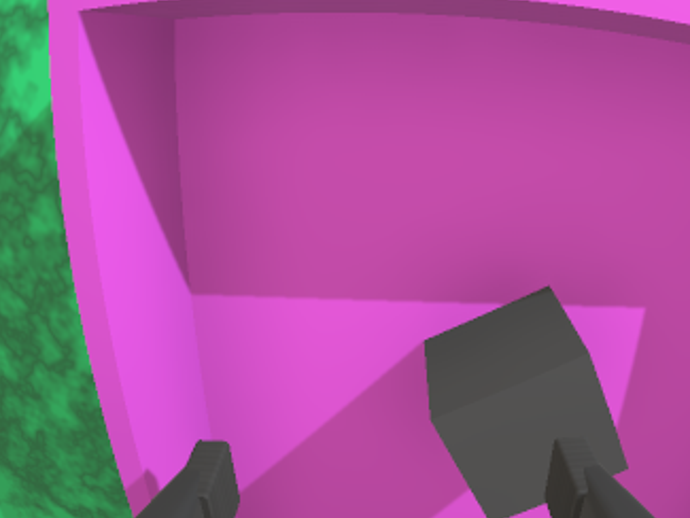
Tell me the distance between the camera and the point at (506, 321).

about 16.9 centimeters

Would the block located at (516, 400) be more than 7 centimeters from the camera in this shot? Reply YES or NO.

YES

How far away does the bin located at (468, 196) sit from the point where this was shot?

about 16.8 centimeters

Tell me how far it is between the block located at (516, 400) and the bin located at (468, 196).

about 6.2 centimeters

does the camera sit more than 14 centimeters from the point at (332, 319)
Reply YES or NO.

YES

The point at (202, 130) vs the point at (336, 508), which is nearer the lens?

the point at (202, 130)

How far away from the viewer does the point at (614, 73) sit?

about 15.1 centimeters

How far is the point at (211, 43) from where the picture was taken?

about 15.9 centimeters

